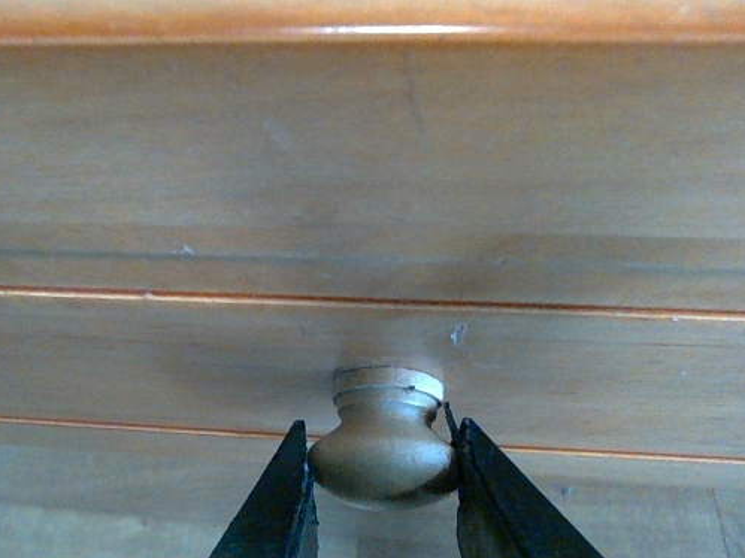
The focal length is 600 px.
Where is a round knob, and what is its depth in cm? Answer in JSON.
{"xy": [384, 460], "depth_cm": 8.3}
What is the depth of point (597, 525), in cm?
40.2
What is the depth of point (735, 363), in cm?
8.0
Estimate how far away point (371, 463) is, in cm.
8.4
